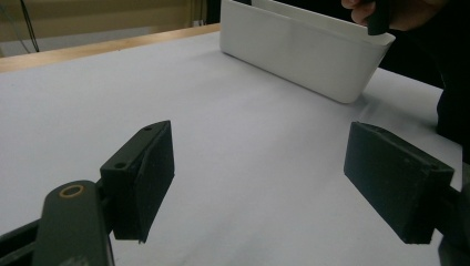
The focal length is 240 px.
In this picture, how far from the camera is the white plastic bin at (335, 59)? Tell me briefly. Looks like 33.6 cm.
